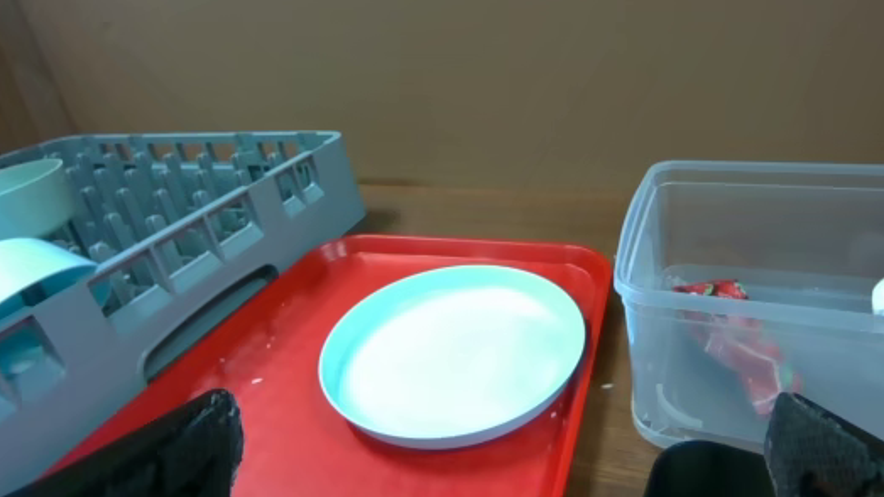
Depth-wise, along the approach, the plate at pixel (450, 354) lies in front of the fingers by 0.246 meters.
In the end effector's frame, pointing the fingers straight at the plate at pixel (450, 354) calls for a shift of 0.040 meters to the left and 0.183 meters down.
